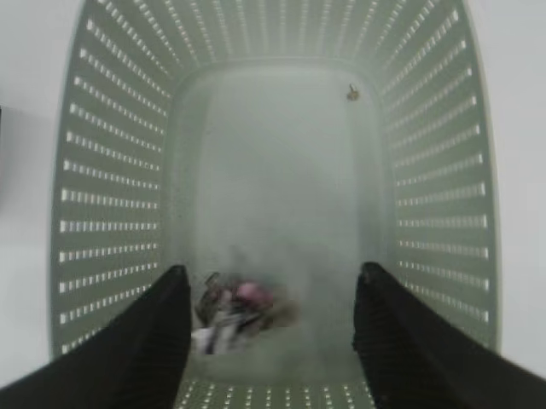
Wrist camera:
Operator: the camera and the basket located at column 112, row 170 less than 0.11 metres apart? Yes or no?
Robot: No.
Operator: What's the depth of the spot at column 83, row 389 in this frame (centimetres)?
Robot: 6.4
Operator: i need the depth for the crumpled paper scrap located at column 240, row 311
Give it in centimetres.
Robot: 21.7
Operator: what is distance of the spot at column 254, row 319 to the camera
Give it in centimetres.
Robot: 22.3
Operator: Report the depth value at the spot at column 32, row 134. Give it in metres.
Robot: 0.250
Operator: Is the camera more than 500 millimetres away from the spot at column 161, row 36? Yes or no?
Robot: No.
